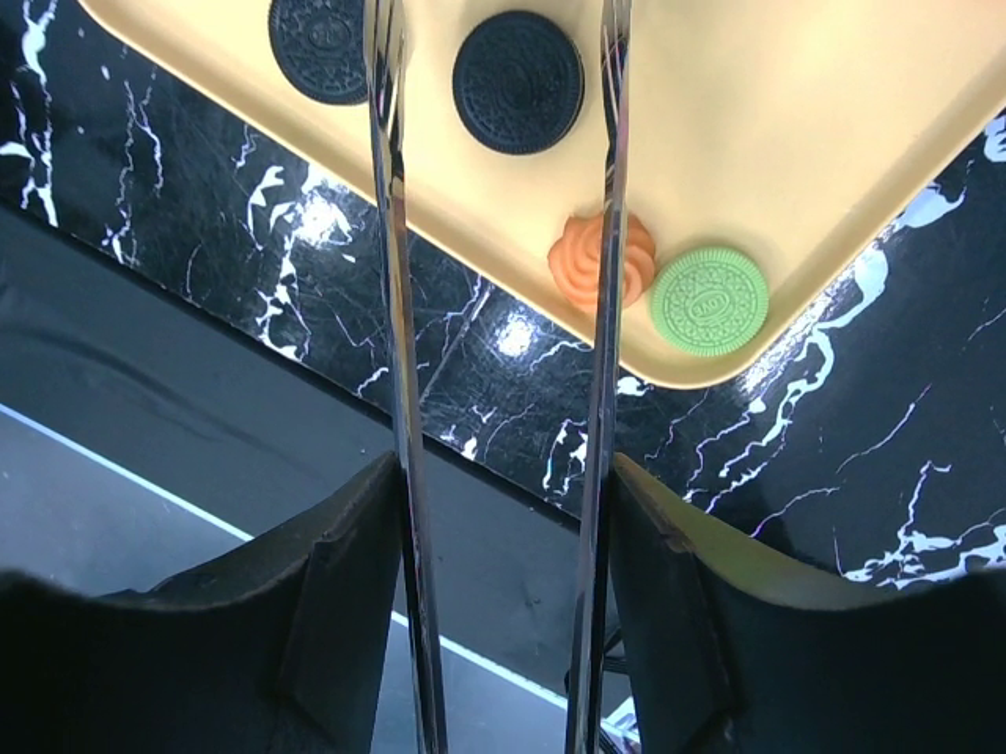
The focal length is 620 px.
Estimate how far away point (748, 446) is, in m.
0.281
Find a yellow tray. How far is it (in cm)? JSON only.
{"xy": [818, 95], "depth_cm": 20.7}
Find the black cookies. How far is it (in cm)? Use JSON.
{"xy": [517, 80], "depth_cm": 21.3}
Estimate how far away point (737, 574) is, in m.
0.075
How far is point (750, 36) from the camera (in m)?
0.203
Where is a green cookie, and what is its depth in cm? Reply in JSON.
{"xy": [711, 302], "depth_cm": 24.0}
